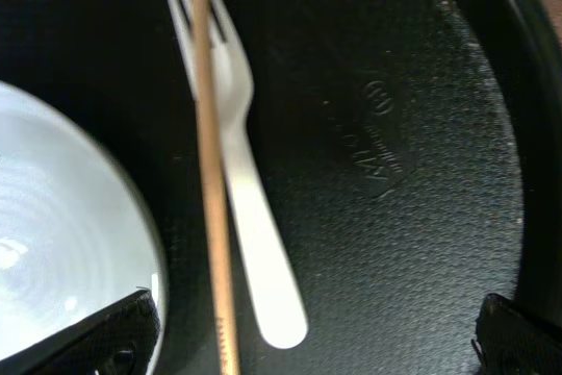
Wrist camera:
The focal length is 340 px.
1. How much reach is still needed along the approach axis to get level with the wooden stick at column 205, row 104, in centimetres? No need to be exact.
7 cm
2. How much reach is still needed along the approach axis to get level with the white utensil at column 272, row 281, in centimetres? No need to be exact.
5 cm
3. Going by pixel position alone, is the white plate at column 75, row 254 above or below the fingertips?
above
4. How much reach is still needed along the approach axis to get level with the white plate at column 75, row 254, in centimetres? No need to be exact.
7 cm
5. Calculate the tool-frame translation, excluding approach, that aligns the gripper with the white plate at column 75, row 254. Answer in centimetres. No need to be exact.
12 cm left / 3 cm down
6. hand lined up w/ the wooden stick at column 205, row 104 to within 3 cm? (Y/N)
N
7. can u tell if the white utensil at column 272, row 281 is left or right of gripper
left
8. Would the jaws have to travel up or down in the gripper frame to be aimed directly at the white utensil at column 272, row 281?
down
